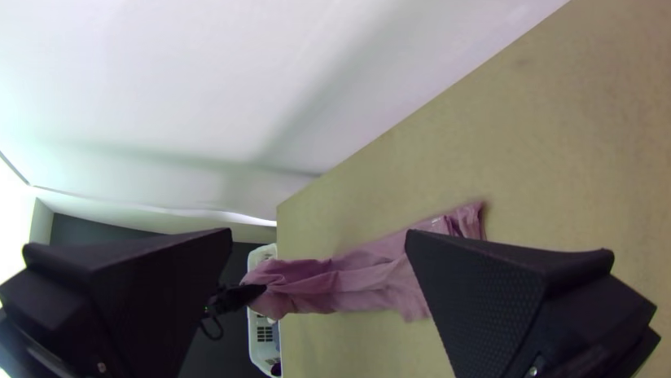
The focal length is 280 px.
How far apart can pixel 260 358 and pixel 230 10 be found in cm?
132.6

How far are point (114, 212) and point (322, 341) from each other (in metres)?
1.25

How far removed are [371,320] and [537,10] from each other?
674 millimetres

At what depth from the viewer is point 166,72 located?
422 millimetres

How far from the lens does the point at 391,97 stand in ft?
1.91

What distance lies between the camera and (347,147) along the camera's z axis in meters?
0.78

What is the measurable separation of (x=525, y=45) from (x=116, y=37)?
652mm

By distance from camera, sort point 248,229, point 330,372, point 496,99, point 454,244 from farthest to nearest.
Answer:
point 248,229
point 330,372
point 496,99
point 454,244

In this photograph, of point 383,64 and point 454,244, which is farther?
point 383,64

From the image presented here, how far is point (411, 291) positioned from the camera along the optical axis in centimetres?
44.3

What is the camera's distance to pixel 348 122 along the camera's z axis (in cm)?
66.4

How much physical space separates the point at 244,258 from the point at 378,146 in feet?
5.11

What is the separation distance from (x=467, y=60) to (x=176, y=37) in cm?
53.7

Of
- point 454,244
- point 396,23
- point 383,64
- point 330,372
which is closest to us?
point 454,244

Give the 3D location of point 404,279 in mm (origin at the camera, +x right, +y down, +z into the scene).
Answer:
(120, 160, 462)

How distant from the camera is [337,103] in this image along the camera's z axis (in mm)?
588

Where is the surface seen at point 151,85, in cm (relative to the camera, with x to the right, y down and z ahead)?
(-37.2, -20.2, 44.7)

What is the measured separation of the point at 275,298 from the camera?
54.4cm

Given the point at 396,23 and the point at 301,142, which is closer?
the point at 396,23

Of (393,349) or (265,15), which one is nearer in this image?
(265,15)

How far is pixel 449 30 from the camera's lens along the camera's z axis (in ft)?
1.31

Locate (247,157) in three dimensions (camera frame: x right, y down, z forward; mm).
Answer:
(-257, -89, 785)

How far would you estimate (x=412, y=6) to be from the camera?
1.167 feet
